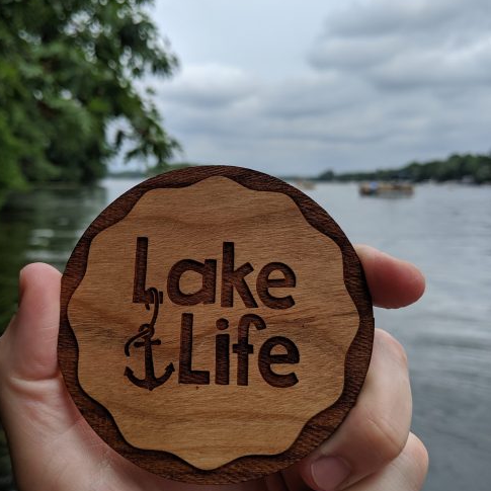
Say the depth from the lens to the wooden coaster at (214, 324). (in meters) ~0.301 meters.
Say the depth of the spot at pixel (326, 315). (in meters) ~0.300 meters.
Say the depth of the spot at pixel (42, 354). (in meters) ~0.304 meters.
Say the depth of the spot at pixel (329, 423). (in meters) ~0.298 meters.
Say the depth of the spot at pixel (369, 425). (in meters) ~0.295 meters.
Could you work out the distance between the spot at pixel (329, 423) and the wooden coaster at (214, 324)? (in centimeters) ~4.5 centimeters.
